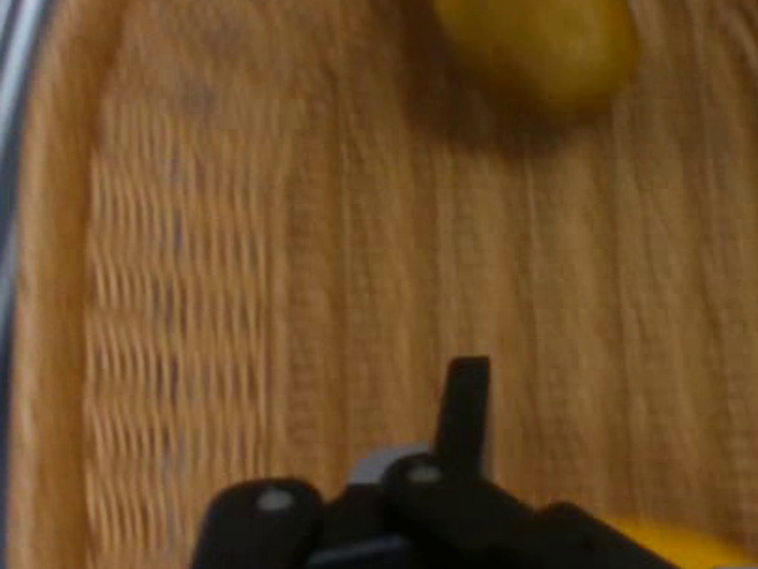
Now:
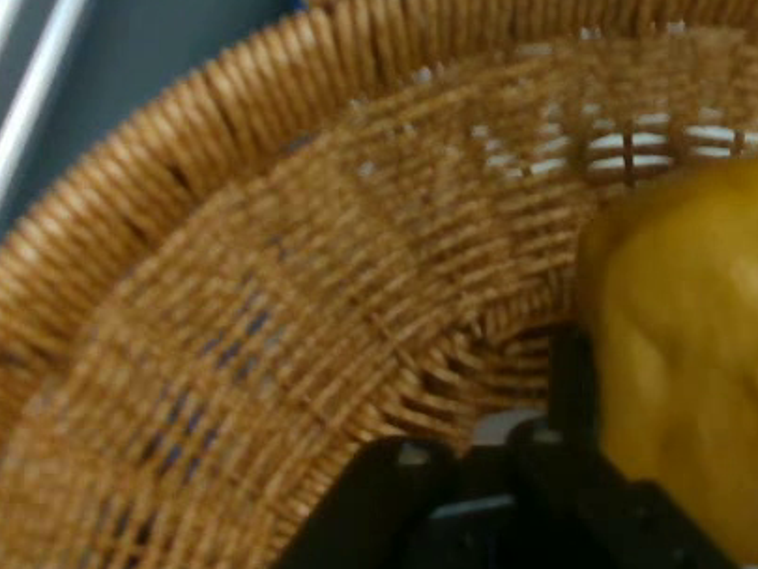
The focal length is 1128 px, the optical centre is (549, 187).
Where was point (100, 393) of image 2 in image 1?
[178, 5]
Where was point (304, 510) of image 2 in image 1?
[310, 87]
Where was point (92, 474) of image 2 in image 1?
[180, 53]
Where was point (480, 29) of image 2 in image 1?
out of view
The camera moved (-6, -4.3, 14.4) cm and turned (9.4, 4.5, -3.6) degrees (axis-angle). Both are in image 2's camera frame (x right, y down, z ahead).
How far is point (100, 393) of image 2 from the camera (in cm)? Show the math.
Match in image 1: (178, 5)
Lens distortion: small
Without the rotation = (178, 5) rotated by (-9.4, -4.5, 3.6) degrees = (90, 163)
Shift in y = 163 − 393 = -230 px
Pixels from centre = 163 − 187 = -24 px
Depth = (focal length × move down − pixels from centre × move ahead) / shift = (1128 × (-4.3) − (-24) × 14.4) / (-230) = (-4850.4 − (-345.6)) / (-230) = -4504.8 / (-230) = 19.6 cm
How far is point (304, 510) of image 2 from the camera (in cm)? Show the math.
Match in image 1: (310, 87)
Lens distortion: small
Without the rotation = (310, 87) rotated by (-9.4, -4.5, 3.6) degrees = (217, 254)
Shift in y = 254 − 510 = -256 px
Pixels from centre = 254 − 187 = 67 px
Depth = (focal length × move down − pixels from centre × move ahead) / shift = (1128 × (-4.3) − 67 × 14.4) / (-256) = (-4850.4 − 964.8) / (-256) = -5815.2 / (-256) = 22.7 cm
